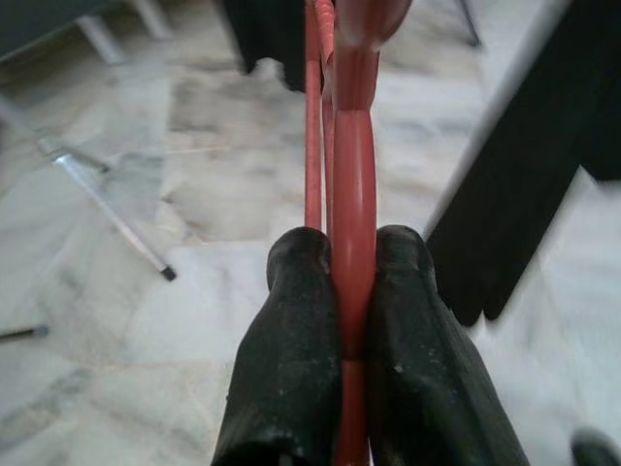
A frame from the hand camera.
[request] How far back from the lens is the spot at pixel [287, 237], in millimeters? Answer in JSON.
[reply] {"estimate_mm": 90}
[request] Quick one: the spot at pixel [310, 358] or the spot at pixel [165, 406], which is farther out from the camera? Answer in JSON.
[reply] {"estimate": "spot at pixel [165, 406]"}
[request] Distance between the spot at pixel [583, 335] and the spot at pixel [310, 358] please
Give it in millimeters. Answer in JSON.
[reply] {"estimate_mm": 838}
[request] How far back from the lens is the spot at pixel [249, 230], in millimeters? Answer in JSON.
[reply] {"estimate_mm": 929}
[request] Estimate the real-world distance between the spot at pixel [249, 230] and the spot at pixel [101, 397]. Give it in millimeters. Answer in JSON.
[reply] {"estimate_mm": 472}
[request] Tell me: the spot at pixel [164, 200] or the spot at pixel [583, 335], which is nearer the camera? Answer in JSON.
[reply] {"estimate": "spot at pixel [583, 335]"}
[request] Tell me how far into the scene the spot at pixel [101, 397] sits, measured from the camera. Give it in millimeters. Answer in JSON.
[reply] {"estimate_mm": 817}
